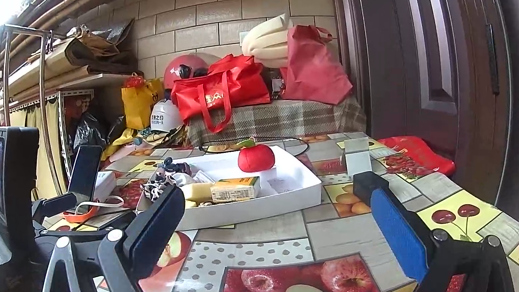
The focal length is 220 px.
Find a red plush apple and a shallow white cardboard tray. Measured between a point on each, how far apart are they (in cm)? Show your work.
Red plush apple: at (255, 158), depth: about 38.3 cm
Shallow white cardboard tray: at (289, 173), depth: about 48.2 cm
Difference across the image: about 8.2 cm
Depth difference = 48.2 - 38.3 = 9.9 cm
Straight-line distance = sqrt(difference across the image^2 + depth difference^2) = sqrt(8.2^2 + 9.9^2) = 12.9 cm
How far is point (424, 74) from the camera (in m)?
0.696
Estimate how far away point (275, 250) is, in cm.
24.9
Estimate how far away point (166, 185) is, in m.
0.328
